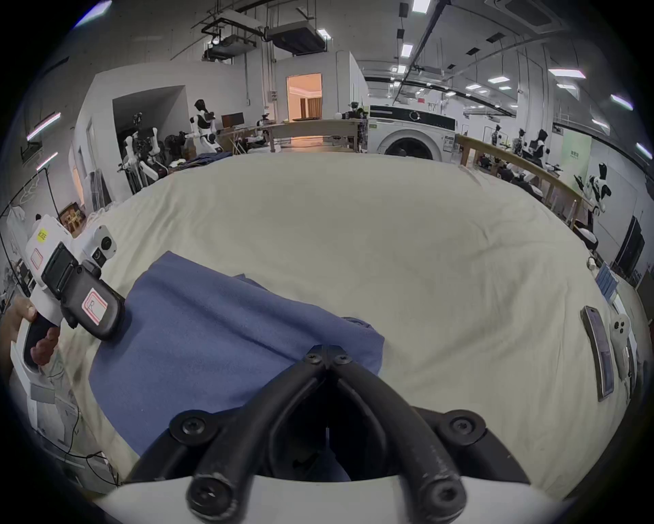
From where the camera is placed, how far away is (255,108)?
4342 mm

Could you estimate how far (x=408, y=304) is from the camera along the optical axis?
0.164 m

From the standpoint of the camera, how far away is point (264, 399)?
9.7 centimetres

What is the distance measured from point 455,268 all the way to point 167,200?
2.231 feet

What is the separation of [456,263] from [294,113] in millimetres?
7106

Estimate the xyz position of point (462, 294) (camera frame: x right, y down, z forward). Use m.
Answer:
(0.140, 0.034, 0.168)

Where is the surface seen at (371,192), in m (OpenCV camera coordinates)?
(0.088, -0.139, 0.363)

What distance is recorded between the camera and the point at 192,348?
0.161 meters

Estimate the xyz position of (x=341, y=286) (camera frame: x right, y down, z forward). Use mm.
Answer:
(14, 23, 183)

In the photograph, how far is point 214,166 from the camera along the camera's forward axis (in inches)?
28.13

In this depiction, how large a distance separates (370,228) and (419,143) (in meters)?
1.203

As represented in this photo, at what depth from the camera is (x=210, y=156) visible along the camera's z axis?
84.2cm

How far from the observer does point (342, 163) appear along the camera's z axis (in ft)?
1.885

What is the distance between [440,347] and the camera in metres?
0.131

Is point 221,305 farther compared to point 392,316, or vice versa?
point 221,305

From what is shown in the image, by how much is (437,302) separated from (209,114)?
4.219 m

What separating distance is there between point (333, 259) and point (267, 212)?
0.162m

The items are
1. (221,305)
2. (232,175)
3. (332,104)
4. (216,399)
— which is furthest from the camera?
(332,104)

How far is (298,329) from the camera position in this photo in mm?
178

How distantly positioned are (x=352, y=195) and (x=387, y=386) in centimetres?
32.1

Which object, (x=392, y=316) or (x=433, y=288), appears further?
(x=433, y=288)

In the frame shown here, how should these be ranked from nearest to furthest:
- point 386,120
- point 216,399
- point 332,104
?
point 216,399, point 386,120, point 332,104

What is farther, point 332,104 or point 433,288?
point 332,104
